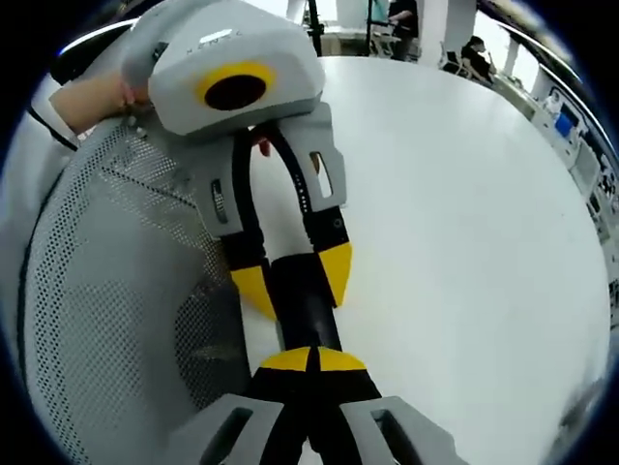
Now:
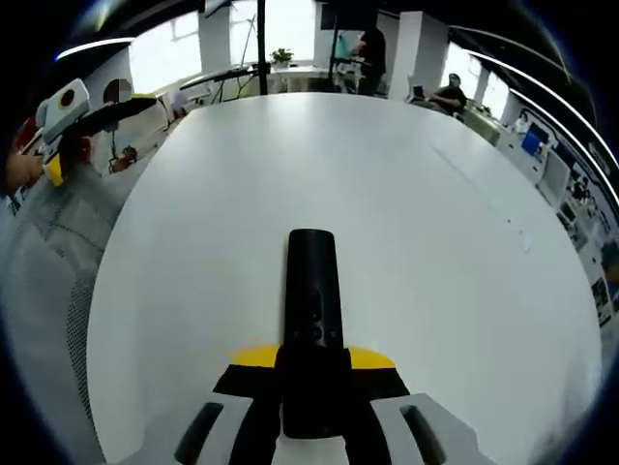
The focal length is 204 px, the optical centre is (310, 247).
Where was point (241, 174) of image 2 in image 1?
[402, 147]
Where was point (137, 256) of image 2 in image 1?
hidden
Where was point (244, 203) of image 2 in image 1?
[427, 180]
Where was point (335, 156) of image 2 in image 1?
[461, 141]
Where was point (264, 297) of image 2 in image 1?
[477, 267]
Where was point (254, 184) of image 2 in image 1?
[422, 161]
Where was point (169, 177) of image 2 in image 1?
hidden
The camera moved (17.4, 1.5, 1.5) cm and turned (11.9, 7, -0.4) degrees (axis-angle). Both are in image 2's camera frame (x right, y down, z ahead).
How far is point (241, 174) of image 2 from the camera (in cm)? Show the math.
Same point in image 1: (402, 147)
Lens distortion: too large to triangulate
Depth: about 23.5 cm
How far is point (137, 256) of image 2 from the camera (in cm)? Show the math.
Same point in image 1: hidden, so can't triangulate
Depth: about 15.8 cm
